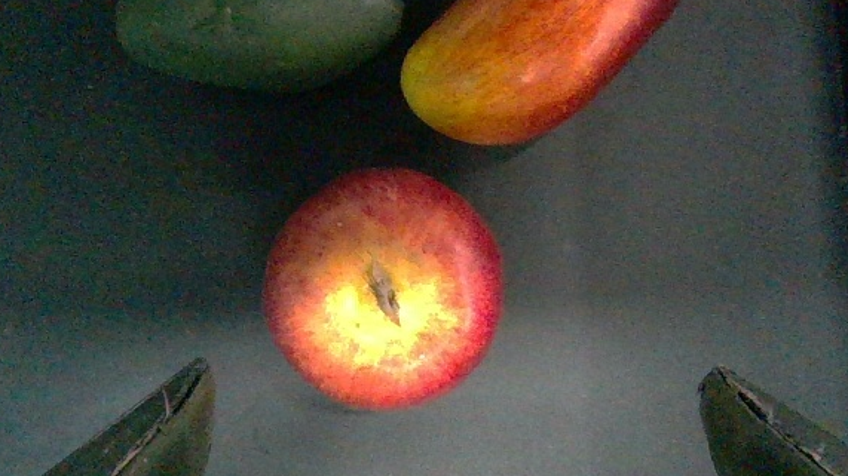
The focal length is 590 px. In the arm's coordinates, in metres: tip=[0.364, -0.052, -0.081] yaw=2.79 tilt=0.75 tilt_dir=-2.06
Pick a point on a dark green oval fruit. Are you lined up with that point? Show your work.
Dark green oval fruit: pixel (259, 5)
Spot straight below the gripper: (405, 382)
Gap right in the image ≈ -0.049 m
Gap up in the image ≈ 0.118 m
Image right, in the arm's axes = (cos(yaw), sin(yaw)) = (cos(2.79), sin(2.79)) = (-0.939, 0.344)
Image up, in the arm's axes = (-sin(yaw), cos(yaw)) = (-0.344, -0.939)
Move = gap right * image right + gap up * image up = -0.049 * (-0.939, 0.344) + 0.118 * (-0.344, -0.939) = (0.005, -0.128) m
New position = tip + move = (0.364, -0.052) + (0.005, -0.128) = (0.369, -0.180) m
Distance to move = sqrt(0.005^2 + (-0.128)^2) = 0.128 m
Lined up (within 0.02 m)? 0.128 >= 0.02, so no
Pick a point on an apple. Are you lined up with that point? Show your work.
Apple: pixel (383, 289)
Spot straight below the gripper: (405, 382)
Gap right in the image ≈ -0.008 m
Gap up in the image ≈ 0.024 m
Image right, in the arm's axes = (cos(yaw), sin(yaw)) = (cos(2.79), sin(2.79)) = (-0.939, 0.344)
Image up, in the arm's axes = (-sin(yaw), cos(yaw)) = (-0.344, -0.939)
Move = gap right * image right + gap up * image up = -0.008 * (-0.939, 0.344) + 0.024 * (-0.344, -0.939) = (-0.001, -0.025) m
New position = tip + move = (0.364, -0.052) + (-0.001, -0.025) = (0.363, -0.077) m
Distance to move = sqrt((-0.001)^2 + (-0.025)^2) = 0.025 m
Lined up (within 0.02 m)? 0.025 >= 0.02, so no
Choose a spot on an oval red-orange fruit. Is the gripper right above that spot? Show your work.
Oval red-orange fruit: pixel (550, 14)
Spot straight below the gripper: (405, 382)
Gap right in the image ≈ 0.046 m
Gap up in the image ≈ 0.119 m
Image right, in the arm's axes = (cos(yaw), sin(yaw)) = (cos(2.79), sin(2.79)) = (-0.939, 0.344)
Image up, in the arm's axes = (-sin(yaw), cos(yaw)) = (-0.344, -0.939)
Move = gap right * image right + gap up * image up = 0.046 * (-0.939, 0.344) + 0.119 * (-0.344, -0.939) = (-0.084, -0.096) m
New position = tip + move = (0.364, -0.052) + (-0.084, -0.096) = (0.280, -0.148) m
Distance to move = sqrt((-0.084)^2 + (-0.096)^2) = 0.128 m
Lined up (within 0.02 m)? 0.128 >= 0.02, so no
